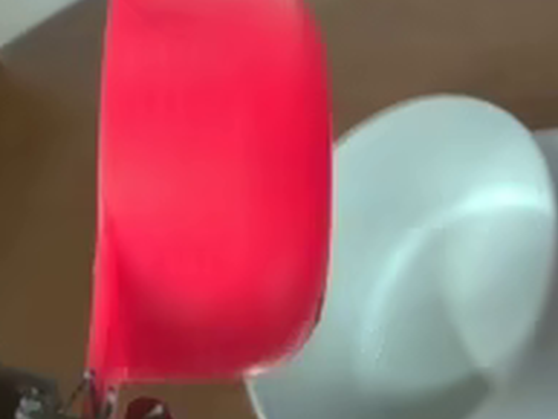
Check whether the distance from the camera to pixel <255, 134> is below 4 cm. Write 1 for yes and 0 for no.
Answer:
0
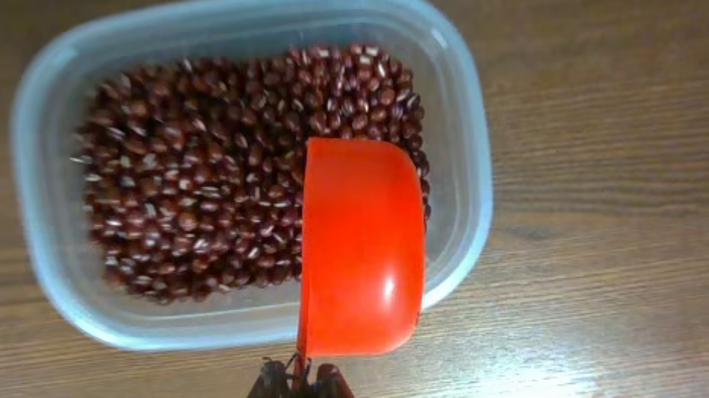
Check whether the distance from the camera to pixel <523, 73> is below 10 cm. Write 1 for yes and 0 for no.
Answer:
0
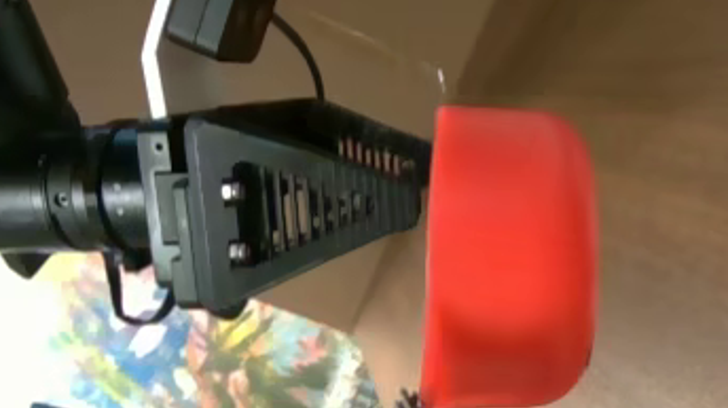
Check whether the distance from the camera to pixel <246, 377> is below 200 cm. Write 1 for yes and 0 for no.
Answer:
0
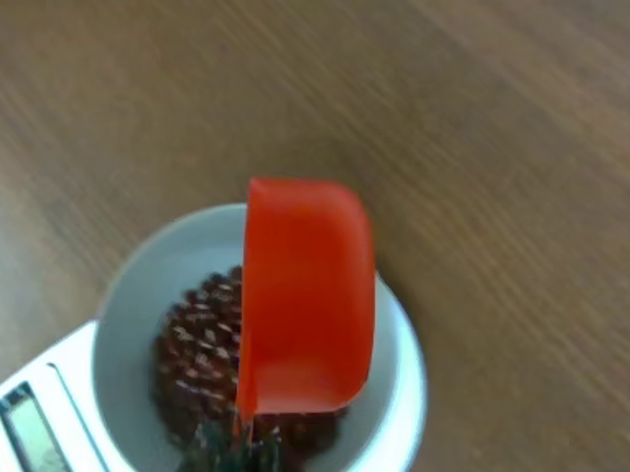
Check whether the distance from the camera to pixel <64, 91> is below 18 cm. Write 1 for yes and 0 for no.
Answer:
0
